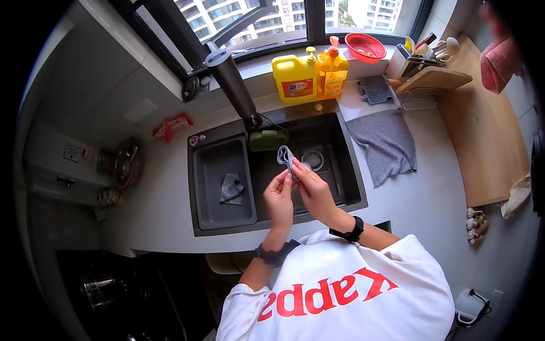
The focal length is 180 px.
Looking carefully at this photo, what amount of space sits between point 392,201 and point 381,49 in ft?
1.983

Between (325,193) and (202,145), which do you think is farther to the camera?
(202,145)

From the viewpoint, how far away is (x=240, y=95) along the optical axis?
24.2 centimetres

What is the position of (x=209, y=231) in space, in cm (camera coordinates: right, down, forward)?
(-27.3, 23.0, 62.7)

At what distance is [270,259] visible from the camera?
34.5 centimetres

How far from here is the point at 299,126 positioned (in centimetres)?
71.3

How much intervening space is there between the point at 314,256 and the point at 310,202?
113 millimetres

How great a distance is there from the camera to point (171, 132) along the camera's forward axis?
71.2cm

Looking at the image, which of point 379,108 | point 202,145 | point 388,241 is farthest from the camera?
point 202,145

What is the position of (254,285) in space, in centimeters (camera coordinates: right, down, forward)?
(-5.3, 25.1, 33.1)

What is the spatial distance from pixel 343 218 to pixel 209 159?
0.719 metres

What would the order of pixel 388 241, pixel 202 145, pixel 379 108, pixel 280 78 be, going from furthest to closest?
pixel 202 145
pixel 379 108
pixel 280 78
pixel 388 241

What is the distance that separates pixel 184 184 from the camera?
0.811m

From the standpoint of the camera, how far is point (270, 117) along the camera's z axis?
70.4 centimetres

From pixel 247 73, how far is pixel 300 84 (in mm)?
237

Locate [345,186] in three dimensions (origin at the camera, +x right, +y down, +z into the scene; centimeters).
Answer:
(29.5, 6.1, 72.8)

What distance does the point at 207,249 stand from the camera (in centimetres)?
89.5

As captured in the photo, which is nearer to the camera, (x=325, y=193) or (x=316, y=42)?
(x=325, y=193)

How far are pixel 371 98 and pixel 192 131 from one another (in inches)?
32.14

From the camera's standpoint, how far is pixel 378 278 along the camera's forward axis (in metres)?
0.192

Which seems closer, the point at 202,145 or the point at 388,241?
the point at 388,241

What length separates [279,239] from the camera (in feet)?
1.098

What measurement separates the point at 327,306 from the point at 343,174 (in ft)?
2.007
